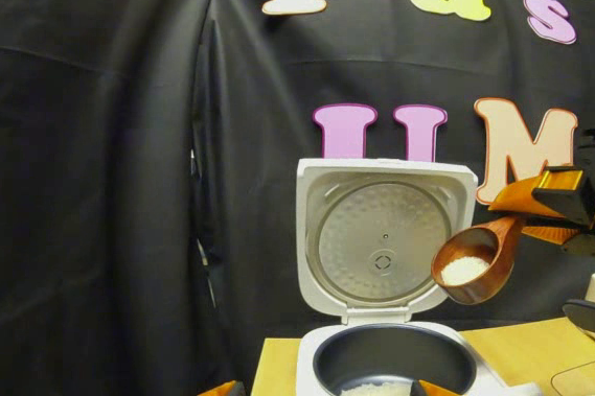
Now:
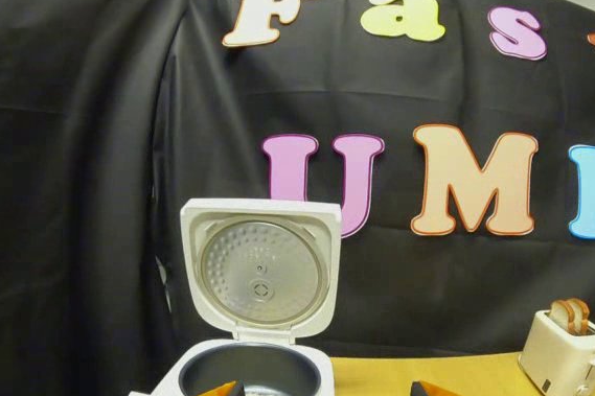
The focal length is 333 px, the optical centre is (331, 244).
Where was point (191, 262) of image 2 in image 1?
[304, 235]
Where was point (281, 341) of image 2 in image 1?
[399, 319]
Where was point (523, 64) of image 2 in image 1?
[557, 47]
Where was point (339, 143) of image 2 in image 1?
[400, 113]
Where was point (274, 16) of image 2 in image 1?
out of view
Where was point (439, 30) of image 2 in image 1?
[485, 11]
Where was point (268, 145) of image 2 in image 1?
[320, 115]
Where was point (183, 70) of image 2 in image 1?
[224, 35]
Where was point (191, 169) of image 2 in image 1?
[242, 140]
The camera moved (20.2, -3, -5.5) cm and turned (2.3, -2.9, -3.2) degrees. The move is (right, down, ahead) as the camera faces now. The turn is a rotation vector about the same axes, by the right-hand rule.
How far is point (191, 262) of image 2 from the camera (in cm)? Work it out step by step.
Same point in image 1: (304, 235)
Lens distortion: too large to triangulate
Depth by eye ≈ 48.0 cm
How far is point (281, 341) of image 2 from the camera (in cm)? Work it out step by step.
Same point in image 1: (399, 319)
Lens distortion: too large to triangulate
Depth by eye ≈ 53.7 cm
